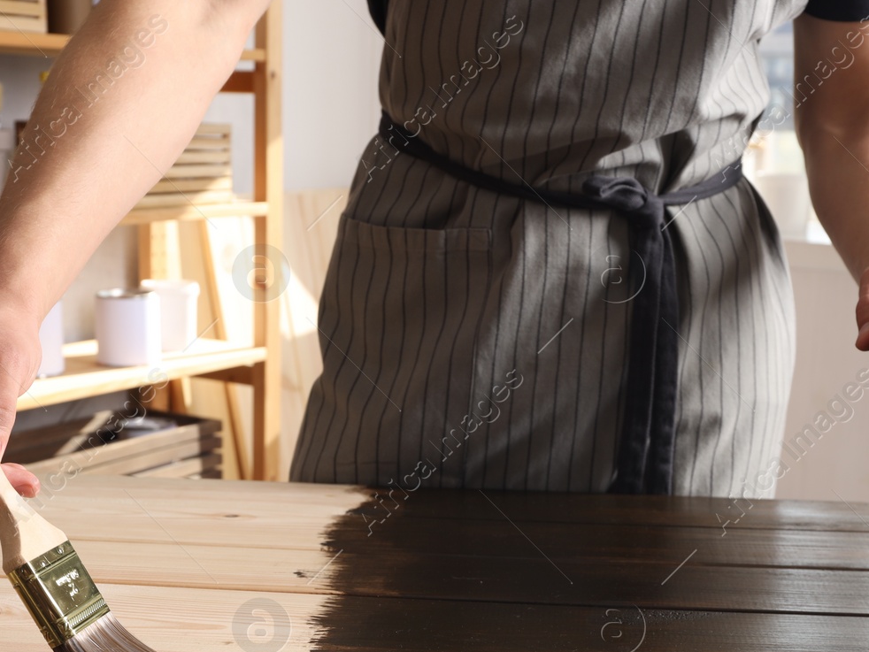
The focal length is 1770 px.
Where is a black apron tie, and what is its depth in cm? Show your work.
Position in the image: (646, 300)
Endpoints: (382, 113), (672, 487)
Size in the image = √((672 - 382)² + (487 - 113)²) = 473 px
Real size ≈ 35.1 cm
Distance from the camera = focal length × real size / size in the image = 1770 × 35.1 / 473 = 131.3 cm
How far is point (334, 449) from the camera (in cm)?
135.8
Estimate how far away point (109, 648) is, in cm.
102.4
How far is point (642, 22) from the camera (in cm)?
127.4
